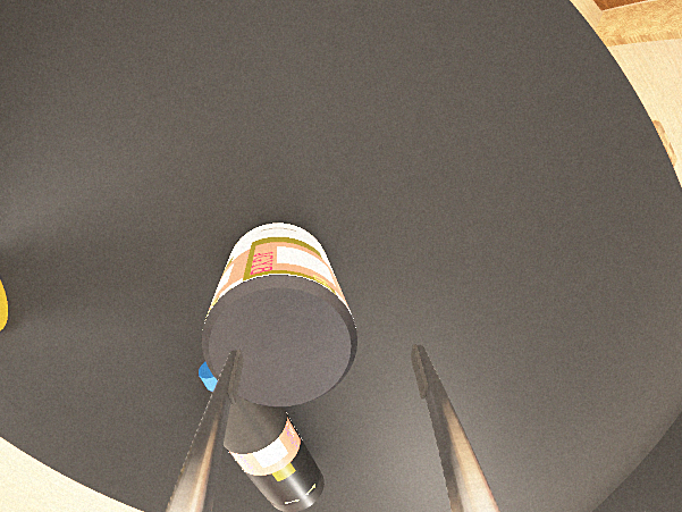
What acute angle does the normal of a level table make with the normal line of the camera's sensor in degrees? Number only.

21

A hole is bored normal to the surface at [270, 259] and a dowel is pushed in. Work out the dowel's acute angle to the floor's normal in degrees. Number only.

90

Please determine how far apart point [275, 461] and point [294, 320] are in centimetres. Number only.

17

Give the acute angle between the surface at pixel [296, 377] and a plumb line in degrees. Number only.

90

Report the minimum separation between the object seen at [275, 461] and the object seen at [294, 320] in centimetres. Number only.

3

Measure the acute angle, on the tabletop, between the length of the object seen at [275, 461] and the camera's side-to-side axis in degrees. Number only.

73

